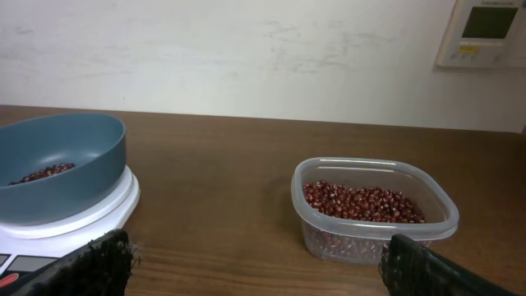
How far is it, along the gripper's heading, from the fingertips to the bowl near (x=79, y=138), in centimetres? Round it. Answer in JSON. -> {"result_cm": 27}
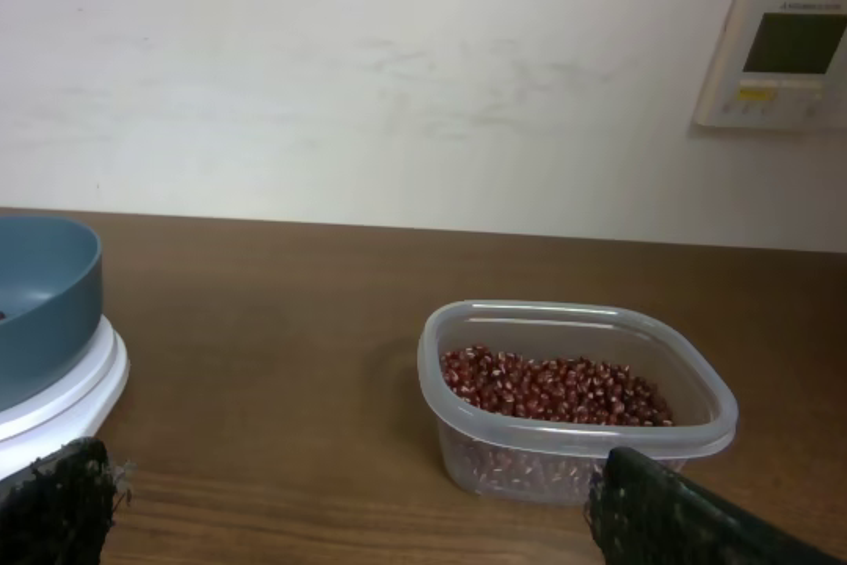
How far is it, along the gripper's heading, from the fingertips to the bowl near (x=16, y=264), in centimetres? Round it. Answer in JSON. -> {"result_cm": 27}
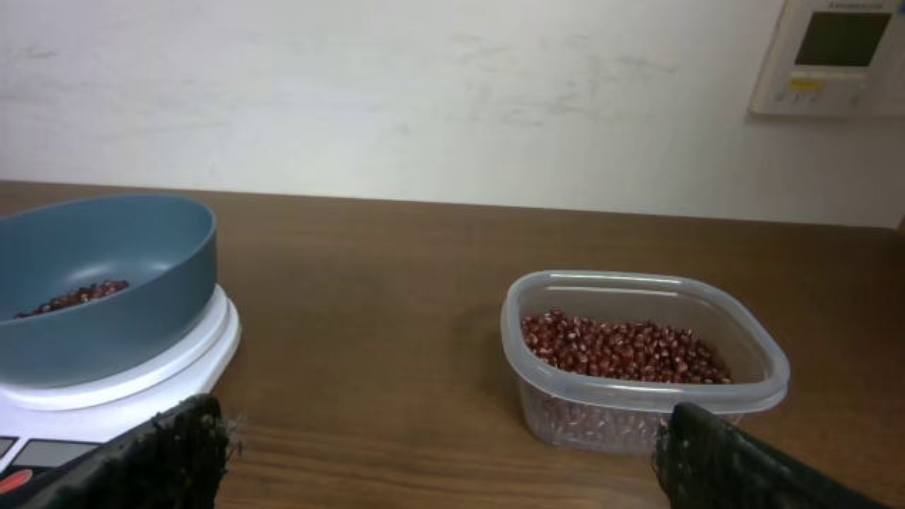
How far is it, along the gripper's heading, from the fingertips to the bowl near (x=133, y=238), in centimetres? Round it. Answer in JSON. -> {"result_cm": 27}
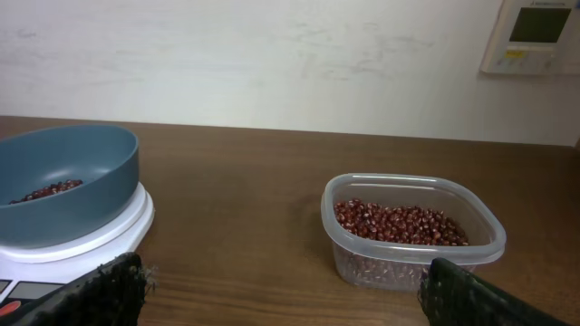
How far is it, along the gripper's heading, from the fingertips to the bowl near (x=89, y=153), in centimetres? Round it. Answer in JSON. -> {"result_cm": 27}
